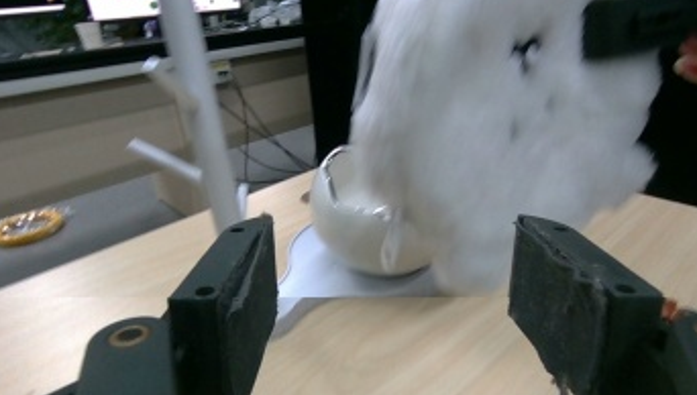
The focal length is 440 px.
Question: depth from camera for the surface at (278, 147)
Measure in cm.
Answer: 181.5 cm

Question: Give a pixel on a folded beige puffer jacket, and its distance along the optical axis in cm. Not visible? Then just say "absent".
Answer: absent

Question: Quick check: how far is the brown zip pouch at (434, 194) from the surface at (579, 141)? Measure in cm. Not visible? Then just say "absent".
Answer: absent

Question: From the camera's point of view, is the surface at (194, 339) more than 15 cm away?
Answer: No

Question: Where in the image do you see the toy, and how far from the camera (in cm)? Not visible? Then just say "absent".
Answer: (510, 125), 17.9 cm

